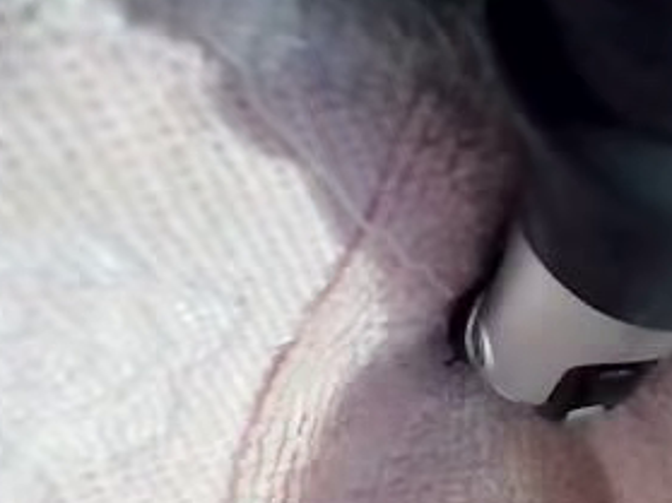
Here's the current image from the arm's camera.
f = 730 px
(1) How far back from the lens is the spot at <646, 306> (centimetres)?
Solution: 8.5
(2) Of the two, the spot at <434, 494> and the spot at <531, 109>, which one is farther back?
Solution: spot at <434, 494>
(3) i need the depth for the spot at <133, 56>
Use centimetres.
Solution: 11.0
(4) I want to know how far the spot at <256, 75> is from the camera. Use centimetres.
Solution: 10.9
(5) The spot at <73, 143> is how far from the camera (centimetres)?
Solution: 11.5
(6) How far does the spot at <169, 494> lie from the point of view of this shot (centimetres)?
Solution: 12.7
(7) If I drew a straight line from the spot at <73, 143> to the spot at <434, 494>, how long would it be (centimetres)?
Solution: 7.3
